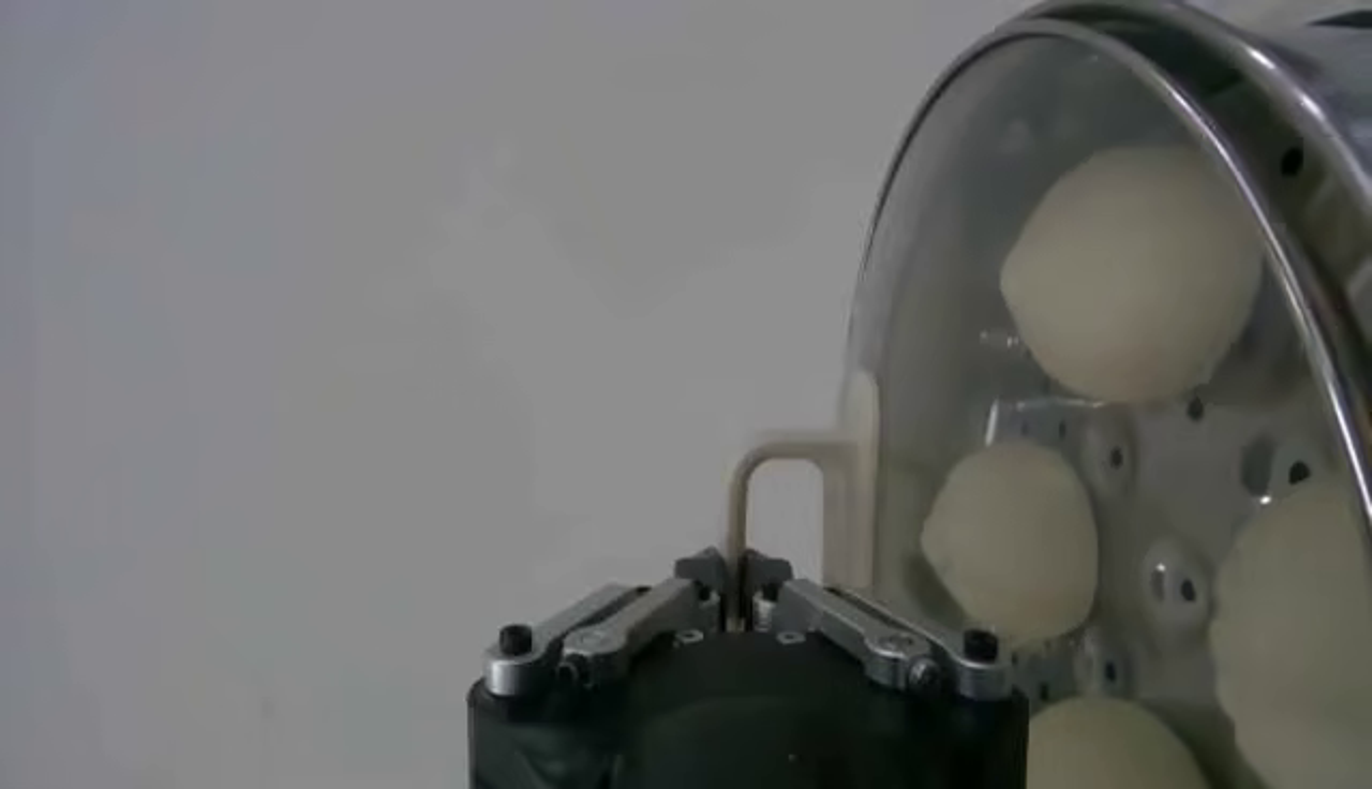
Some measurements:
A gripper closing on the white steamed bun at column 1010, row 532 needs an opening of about 0.056 meters.
